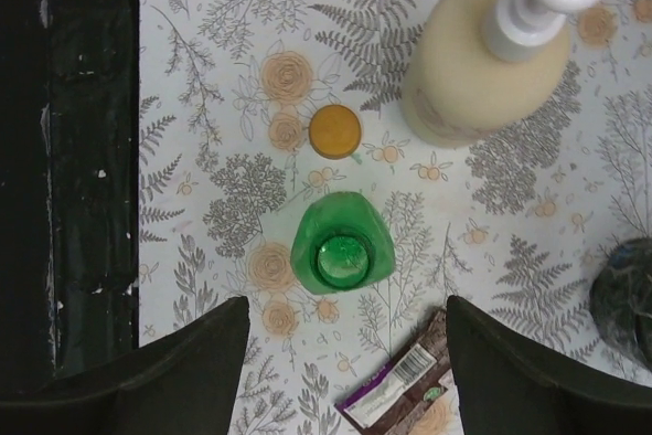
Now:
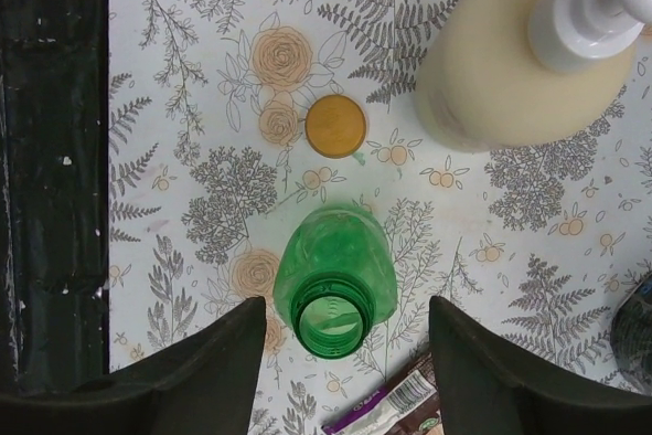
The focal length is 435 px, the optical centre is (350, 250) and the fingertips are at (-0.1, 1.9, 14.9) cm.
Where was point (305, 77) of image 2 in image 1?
[307, 92]
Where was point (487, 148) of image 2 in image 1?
[465, 142]
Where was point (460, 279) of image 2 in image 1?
[451, 261]
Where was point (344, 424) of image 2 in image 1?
[355, 399]
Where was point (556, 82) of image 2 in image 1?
[510, 70]
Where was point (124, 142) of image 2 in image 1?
[152, 155]
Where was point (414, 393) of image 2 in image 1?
[417, 365]
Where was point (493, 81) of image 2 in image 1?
[460, 73]
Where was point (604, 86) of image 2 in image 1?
[547, 72]
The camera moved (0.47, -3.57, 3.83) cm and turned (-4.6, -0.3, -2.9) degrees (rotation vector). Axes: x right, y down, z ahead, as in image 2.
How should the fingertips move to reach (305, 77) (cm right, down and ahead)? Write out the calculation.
Match in image 1: (307, 92)
Lens distortion: small
With the camera's turn undone = (307, 92) rotated by (4.6, 0.3, 2.9) degrees = (317, 49)
Parallax in y = 49 - 77 = -28 px
Pixels from centre = 49 - 250 = -201 px
Depth = (focal length * move down - pixels from centre * move ahead) / parallax = (435 * (-3.57) - (-201) * 3.83) / (-28) = (-1552.95 - (-769.83)) / (-28) = -783.12 / (-28) = 28.0 cm
Right of the camera = (x - centre x) * depth / focal length = (305 - 350) * 28.0 / 435 = -2.9 cm
Down from the camera = (y - centre y) * depth / focal length = (77 - 250) * 28.0 / 435 = -11.1 cm
Offset = (right, down, depth) - fingertips = (-2.9, -11.1, 28.0) - (-0.1, 1.9, 14.9) = (-2.8, -13.0, 13.1) cm
Between the fingers? no
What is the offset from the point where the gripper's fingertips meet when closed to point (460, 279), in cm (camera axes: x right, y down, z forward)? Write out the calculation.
Match in image 1: (451, 261)
Lens distortion: small
With the camera's turn undone = (451, 261) rotated by (4.6, 0.3, 2.9) degrees = (454, 231)
Parallax in y = 231 - 279 = -48 px
Pixels from centre = 231 - 250 = -19 px
Depth = (focal length * move down - pixels from centre * move ahead) / parallax = (435 * (-3.57) - (-19) * 3.83) / (-48) = (-1552.95 - (-72.77)) / (-48) = -1480.18 / (-48) = 30.8 cm
Right of the camera = (x - centre x) * depth / focal length = (460 - 350) * 30.8 / 435 = 7.8 cm
Down from the camera = (y - centre y) * depth / focal length = (279 - 250) * 30.8 / 435 = 2.1 cm
Offset = (right, down, depth) - fingertips = (7.8, 2.1, 30.8) - (-0.1, 1.9, 14.9) = (7.9, 0.2, 15.9) cm
Between the fingers? no
